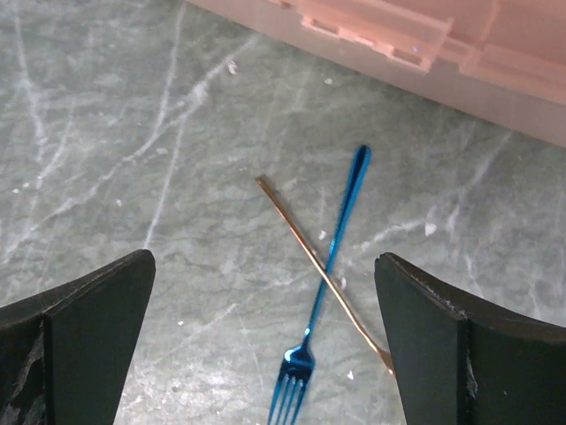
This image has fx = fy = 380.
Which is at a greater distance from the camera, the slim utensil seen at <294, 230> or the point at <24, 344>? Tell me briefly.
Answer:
The slim utensil seen at <294, 230> is farther.
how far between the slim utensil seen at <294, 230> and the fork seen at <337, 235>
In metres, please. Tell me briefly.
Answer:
About 0.032 m apart.
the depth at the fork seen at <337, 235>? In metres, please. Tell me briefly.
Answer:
Close to 0.287 m.
